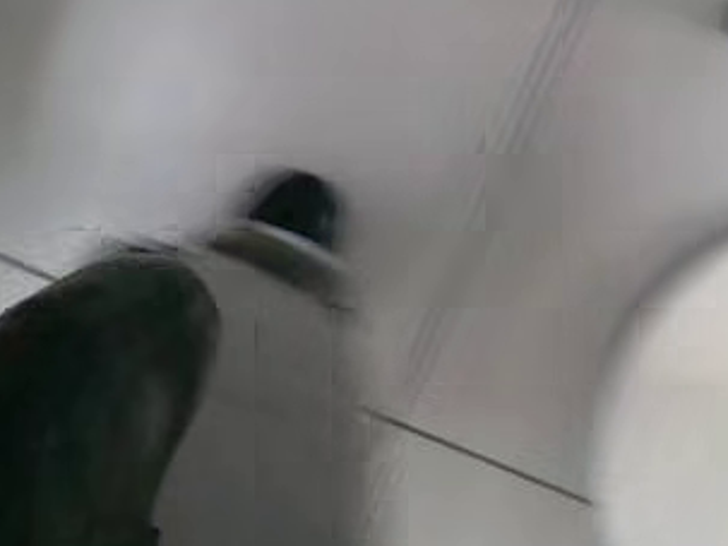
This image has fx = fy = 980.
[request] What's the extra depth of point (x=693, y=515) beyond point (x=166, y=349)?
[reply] 520 millimetres
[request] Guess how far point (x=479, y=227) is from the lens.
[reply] 588 millimetres
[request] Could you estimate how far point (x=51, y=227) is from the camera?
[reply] 586 millimetres
